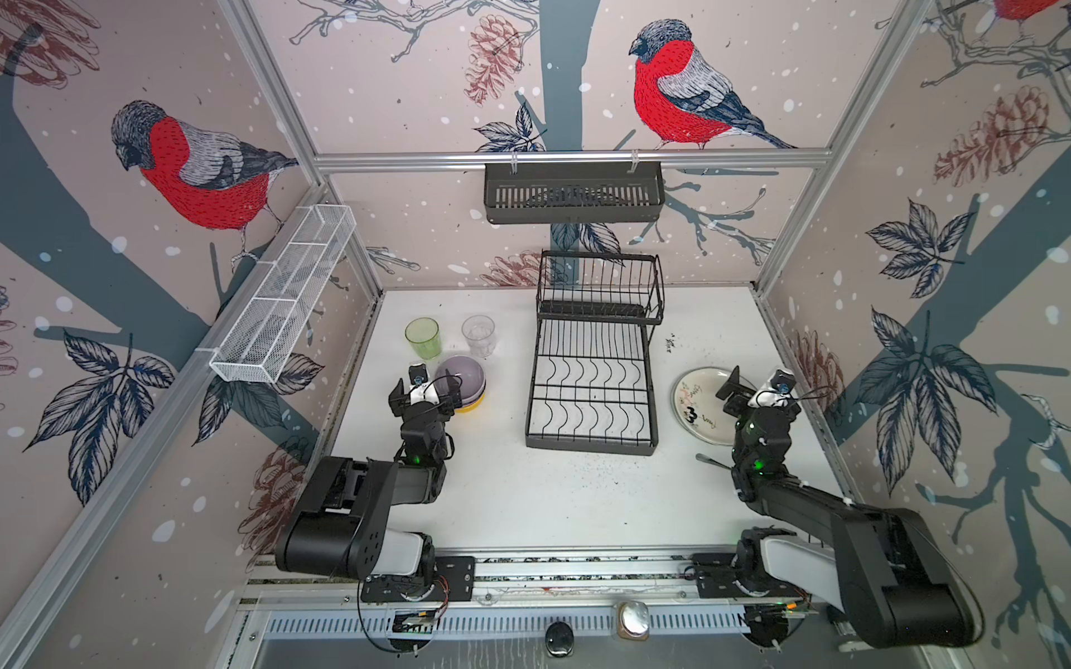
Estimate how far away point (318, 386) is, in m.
0.984
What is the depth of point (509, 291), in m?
1.259
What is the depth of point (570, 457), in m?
0.897
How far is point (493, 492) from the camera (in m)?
0.849
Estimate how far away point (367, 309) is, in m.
1.255
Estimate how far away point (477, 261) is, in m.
1.210
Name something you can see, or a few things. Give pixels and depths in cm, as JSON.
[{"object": "green glass cup", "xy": [423, 334], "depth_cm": 101.9}, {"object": "clear glass cup", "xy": [478, 331], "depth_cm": 109.1}]
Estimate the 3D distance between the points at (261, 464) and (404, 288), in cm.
62.0
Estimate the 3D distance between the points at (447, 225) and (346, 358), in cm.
46.7
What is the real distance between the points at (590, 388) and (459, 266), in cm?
54.9
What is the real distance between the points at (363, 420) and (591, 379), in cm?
55.1
